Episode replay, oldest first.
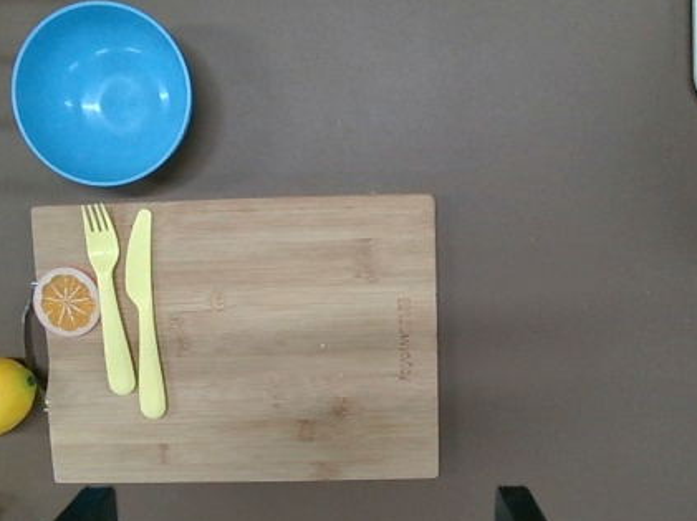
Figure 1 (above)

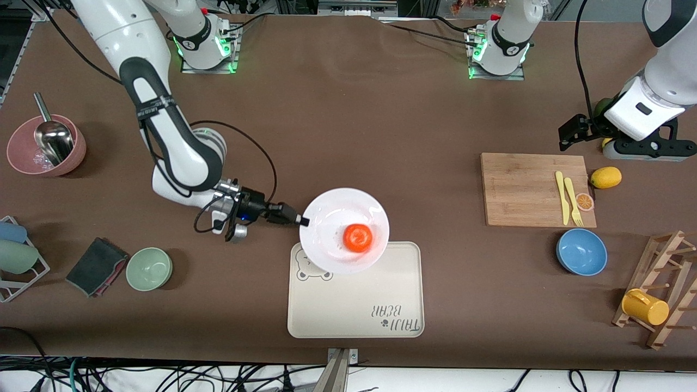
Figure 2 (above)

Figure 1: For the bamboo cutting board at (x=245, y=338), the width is 33 cm.
